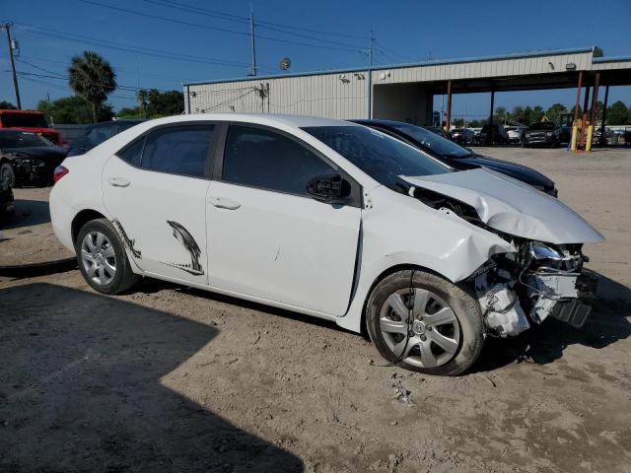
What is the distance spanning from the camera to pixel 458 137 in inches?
1433

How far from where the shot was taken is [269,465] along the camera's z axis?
256 cm

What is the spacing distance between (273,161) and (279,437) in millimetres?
2014

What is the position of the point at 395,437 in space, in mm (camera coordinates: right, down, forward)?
(438, 1093, 2799)

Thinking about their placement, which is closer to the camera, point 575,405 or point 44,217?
point 575,405

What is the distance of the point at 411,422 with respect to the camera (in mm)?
2932

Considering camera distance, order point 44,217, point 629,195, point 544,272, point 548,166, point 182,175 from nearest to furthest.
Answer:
point 544,272
point 182,175
point 44,217
point 629,195
point 548,166

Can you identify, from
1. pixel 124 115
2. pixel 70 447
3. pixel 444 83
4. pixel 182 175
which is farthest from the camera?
pixel 124 115

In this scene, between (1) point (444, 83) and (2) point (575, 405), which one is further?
(1) point (444, 83)

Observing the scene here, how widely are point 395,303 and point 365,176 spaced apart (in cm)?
89

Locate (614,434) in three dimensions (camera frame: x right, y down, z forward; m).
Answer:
(1.64, 1.09, 2.82)

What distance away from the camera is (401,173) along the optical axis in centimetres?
392

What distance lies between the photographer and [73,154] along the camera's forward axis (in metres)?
10.6

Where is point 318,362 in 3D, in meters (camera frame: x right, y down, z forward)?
(0.02, 0.89, 3.64)

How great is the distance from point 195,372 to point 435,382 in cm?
159

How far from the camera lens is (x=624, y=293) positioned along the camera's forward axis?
16.5ft

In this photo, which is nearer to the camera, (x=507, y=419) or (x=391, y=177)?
(x=507, y=419)

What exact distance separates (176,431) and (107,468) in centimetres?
41

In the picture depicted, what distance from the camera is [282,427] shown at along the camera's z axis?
2.88 meters

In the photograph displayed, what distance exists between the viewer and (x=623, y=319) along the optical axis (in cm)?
440

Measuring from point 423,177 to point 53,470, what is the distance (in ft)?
9.58

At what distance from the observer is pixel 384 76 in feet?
97.5

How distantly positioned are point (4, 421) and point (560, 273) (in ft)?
11.3
